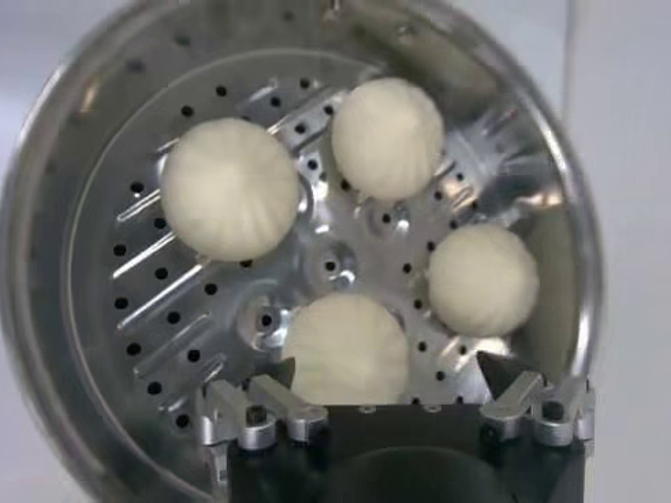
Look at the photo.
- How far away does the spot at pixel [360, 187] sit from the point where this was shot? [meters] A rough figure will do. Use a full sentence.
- From where the picture was taken, the spot at pixel [360, 187] is about 0.28 m away.
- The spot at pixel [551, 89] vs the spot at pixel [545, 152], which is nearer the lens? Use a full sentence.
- From the camera's viewpoint, the closer of the spot at pixel [551, 89] and the spot at pixel [545, 152] is the spot at pixel [545, 152].
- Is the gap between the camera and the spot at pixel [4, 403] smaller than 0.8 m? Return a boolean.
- True
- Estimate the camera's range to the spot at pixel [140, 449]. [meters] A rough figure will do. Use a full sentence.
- The distance from the camera to the spot at pixel [140, 449] comes out to 0.22 m.
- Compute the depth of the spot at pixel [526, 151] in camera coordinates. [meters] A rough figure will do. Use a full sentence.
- The spot at pixel [526, 151] appears at a camera distance of 0.29 m.
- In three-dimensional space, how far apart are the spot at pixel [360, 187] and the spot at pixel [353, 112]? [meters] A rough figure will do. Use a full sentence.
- A straight line from the spot at pixel [360, 187] to the spot at pixel [353, 112] would be 0.05 m long.
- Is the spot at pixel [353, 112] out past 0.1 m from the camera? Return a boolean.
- True
